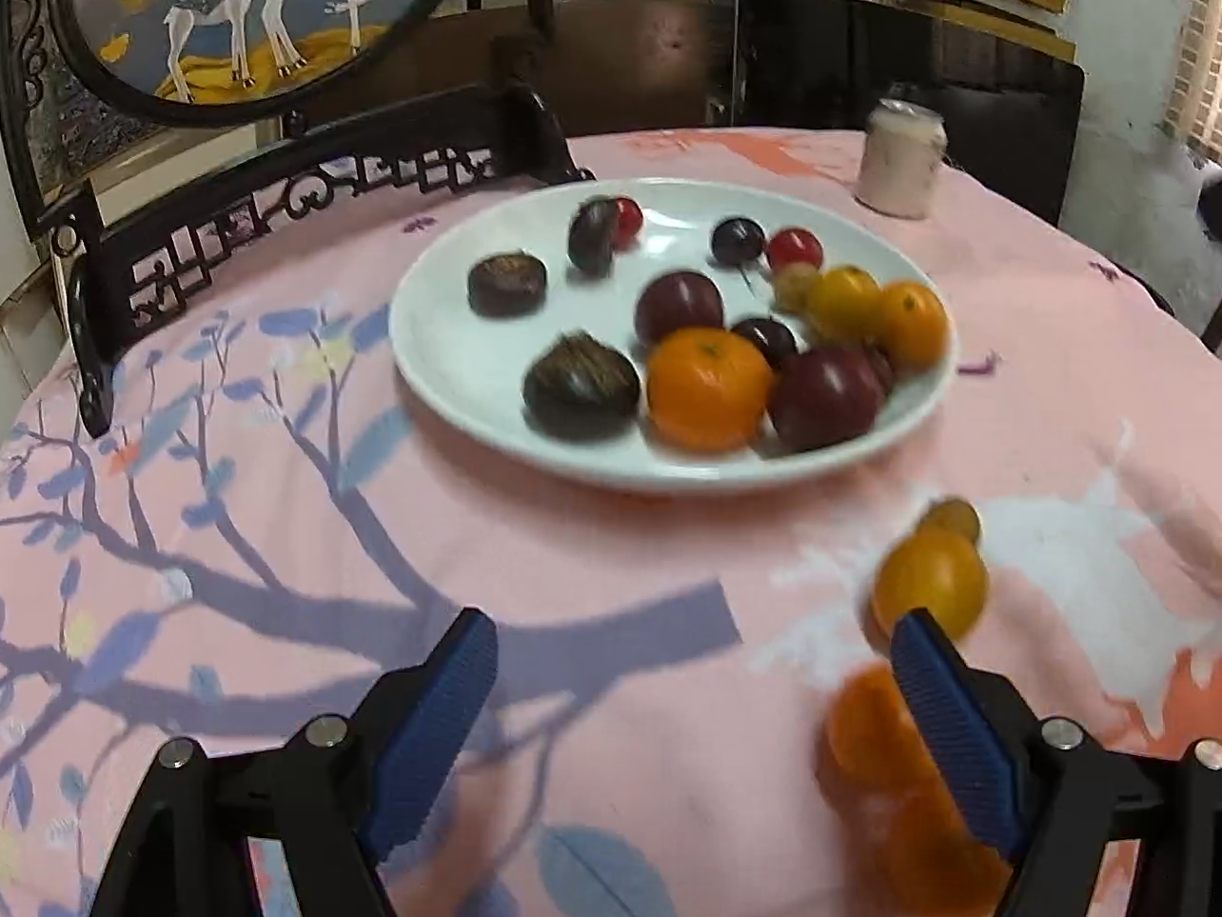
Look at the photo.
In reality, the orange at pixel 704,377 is 4 cm wide.
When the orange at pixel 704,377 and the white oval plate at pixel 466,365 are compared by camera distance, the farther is the white oval plate.
